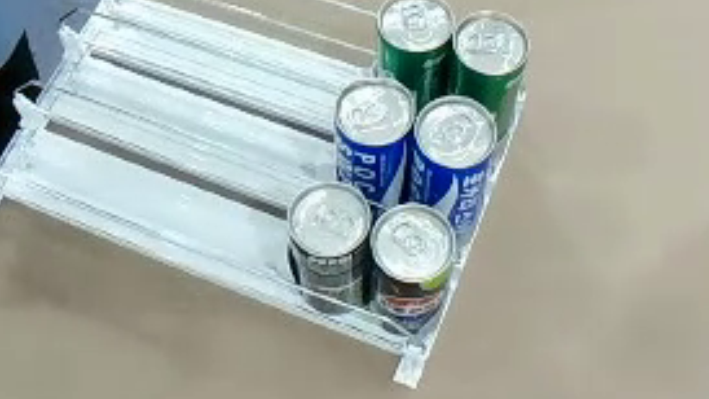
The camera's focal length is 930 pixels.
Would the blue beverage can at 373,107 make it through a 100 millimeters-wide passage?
Yes
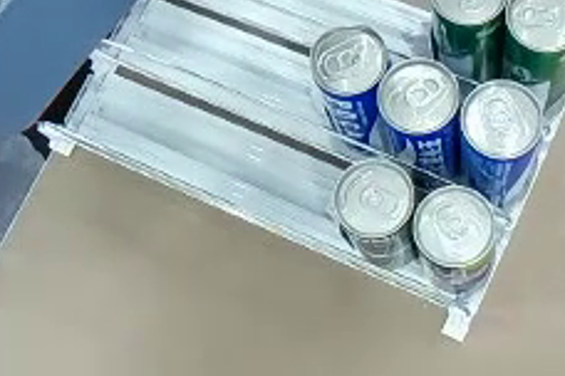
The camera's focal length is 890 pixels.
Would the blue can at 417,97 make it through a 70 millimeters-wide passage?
Yes
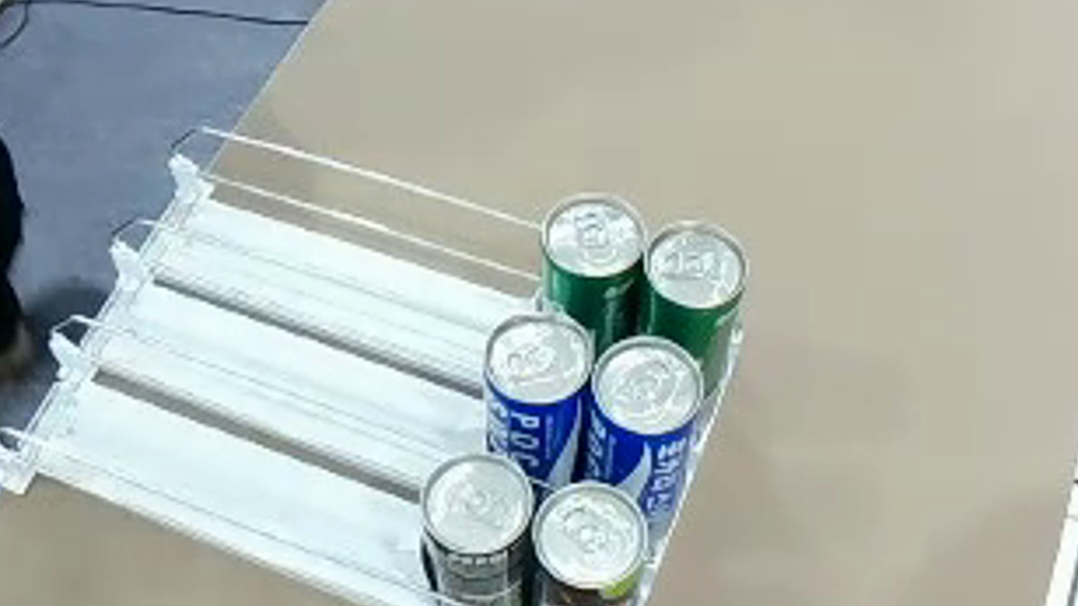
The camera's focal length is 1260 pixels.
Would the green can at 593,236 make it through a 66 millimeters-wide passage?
Yes
